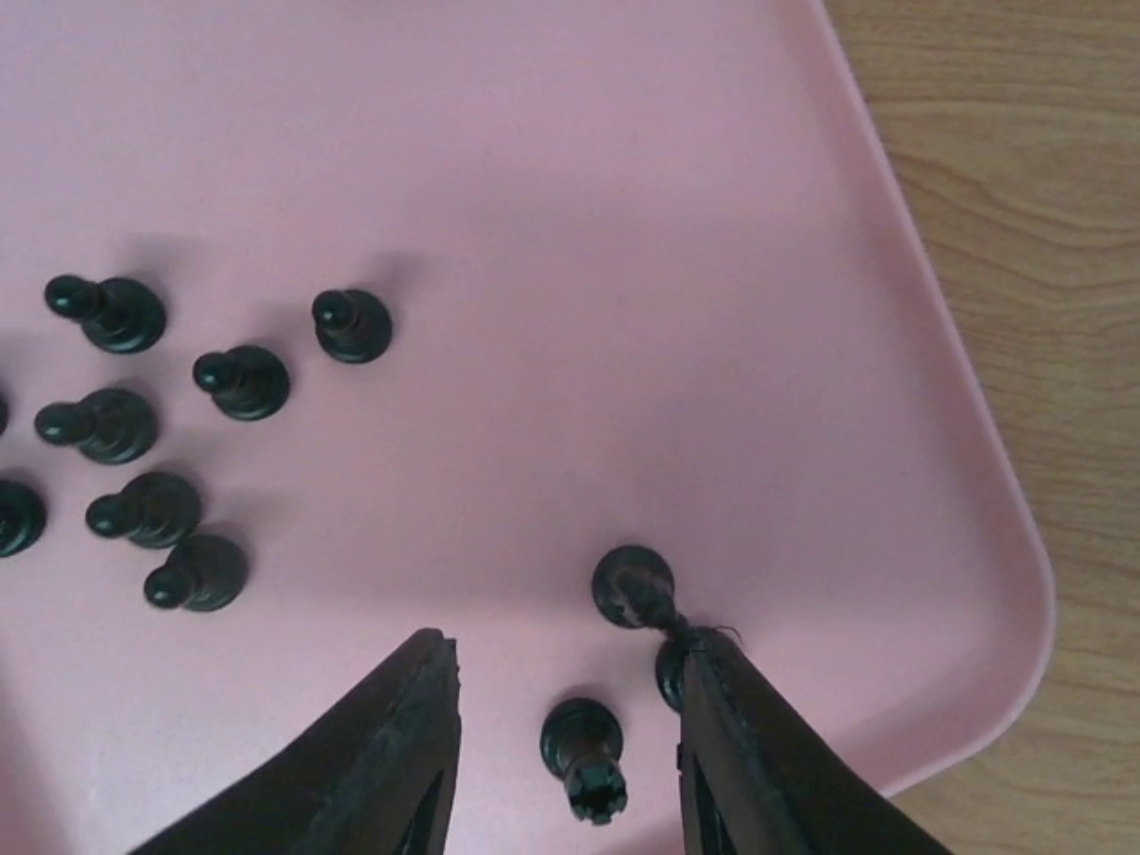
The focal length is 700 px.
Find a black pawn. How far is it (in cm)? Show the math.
Position in the image: (120, 316)
Edge pixels: (54, 311), (164, 318)
Apparent size = sqrt((164 - 54)^2 + (318 - 311)^2) = 110 px
Real size: about 2.1 cm
Depth = focal length * real size / apparent size = 700 * 2.1 / 110 = 13.4 cm
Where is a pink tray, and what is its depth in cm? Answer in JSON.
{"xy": [624, 214], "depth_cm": 15.6}
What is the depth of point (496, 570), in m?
0.149
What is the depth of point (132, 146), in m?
0.145
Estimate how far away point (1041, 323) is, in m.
0.168
